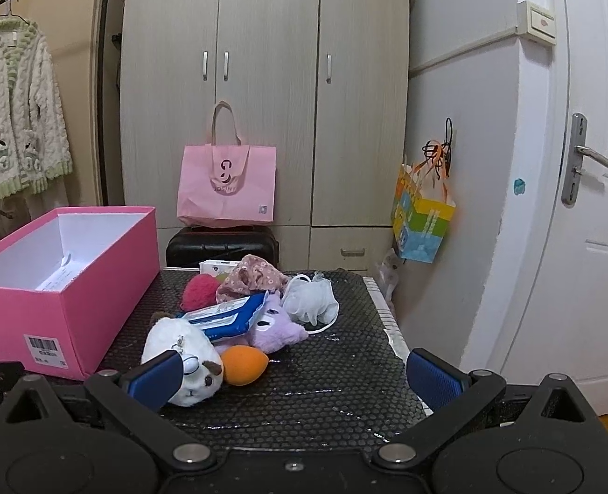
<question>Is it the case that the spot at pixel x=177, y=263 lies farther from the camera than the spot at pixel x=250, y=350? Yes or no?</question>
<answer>yes</answer>
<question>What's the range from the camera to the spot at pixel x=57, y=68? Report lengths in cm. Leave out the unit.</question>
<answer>101.9</answer>
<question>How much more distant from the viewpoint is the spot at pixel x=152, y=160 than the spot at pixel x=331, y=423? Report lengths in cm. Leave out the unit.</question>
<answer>86.0</answer>
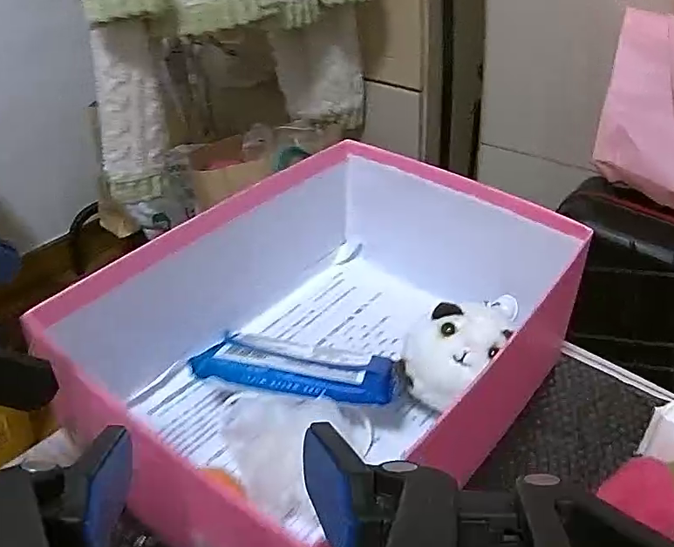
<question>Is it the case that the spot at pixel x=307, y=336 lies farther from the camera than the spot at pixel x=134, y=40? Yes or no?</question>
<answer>no</answer>
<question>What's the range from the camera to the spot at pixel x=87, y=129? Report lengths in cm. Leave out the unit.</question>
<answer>160.9</answer>
